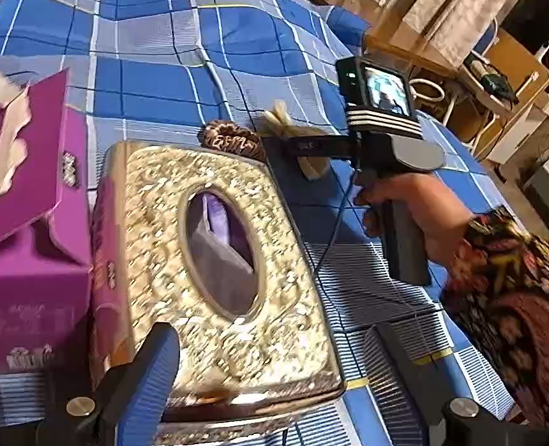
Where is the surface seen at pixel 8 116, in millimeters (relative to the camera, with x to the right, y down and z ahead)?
(-124, -50, 148)

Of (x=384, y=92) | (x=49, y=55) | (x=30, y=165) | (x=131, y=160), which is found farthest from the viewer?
(x=49, y=55)

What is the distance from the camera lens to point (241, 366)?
16.3 centimetres

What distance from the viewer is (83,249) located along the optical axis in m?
0.144

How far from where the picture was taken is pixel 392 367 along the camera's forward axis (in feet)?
0.293

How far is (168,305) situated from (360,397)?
201 mm

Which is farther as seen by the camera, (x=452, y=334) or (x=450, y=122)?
(x=450, y=122)

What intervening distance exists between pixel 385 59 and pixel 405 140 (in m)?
0.987

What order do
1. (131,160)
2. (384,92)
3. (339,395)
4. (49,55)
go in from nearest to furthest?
(339,395)
(131,160)
(384,92)
(49,55)

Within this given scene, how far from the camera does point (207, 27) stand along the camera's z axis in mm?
589

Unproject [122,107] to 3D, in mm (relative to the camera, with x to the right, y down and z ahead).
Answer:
(-168, -128, 399)

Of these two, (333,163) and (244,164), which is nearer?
(244,164)

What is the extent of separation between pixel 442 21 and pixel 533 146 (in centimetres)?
158.3

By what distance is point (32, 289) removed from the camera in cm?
13.8

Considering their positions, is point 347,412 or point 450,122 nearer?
point 347,412

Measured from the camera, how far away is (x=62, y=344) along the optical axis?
0.181 m

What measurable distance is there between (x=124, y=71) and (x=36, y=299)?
381mm

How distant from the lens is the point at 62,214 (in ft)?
0.454

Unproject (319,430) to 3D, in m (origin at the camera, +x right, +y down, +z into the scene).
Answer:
(0.033, 0.150, 0.256)

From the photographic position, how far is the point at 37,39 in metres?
0.440

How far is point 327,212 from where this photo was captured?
1.434ft

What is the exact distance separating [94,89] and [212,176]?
265mm

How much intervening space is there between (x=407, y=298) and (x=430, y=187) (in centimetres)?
13.9
